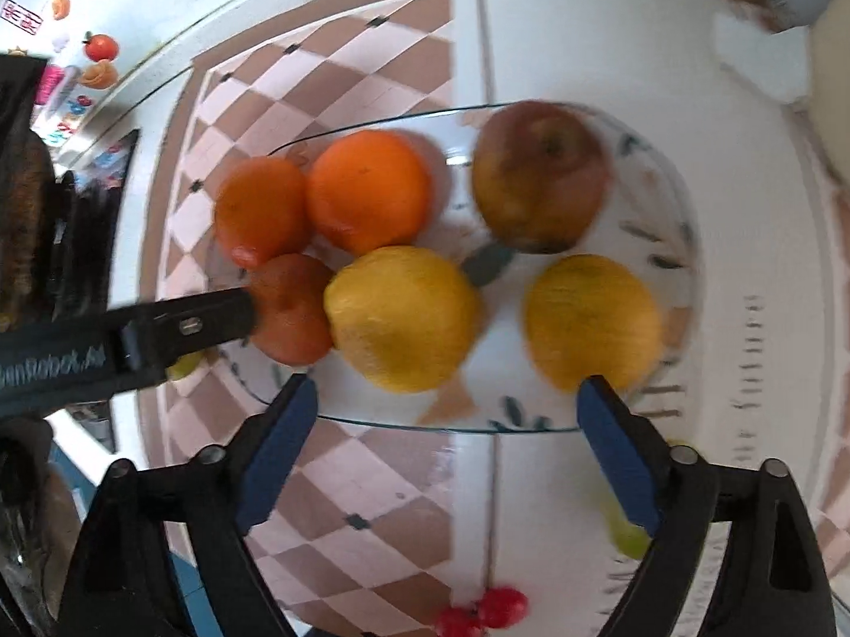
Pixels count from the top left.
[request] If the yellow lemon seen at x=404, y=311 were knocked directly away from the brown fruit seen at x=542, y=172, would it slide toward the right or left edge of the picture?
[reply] left
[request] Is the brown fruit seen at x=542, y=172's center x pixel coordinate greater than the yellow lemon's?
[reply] yes
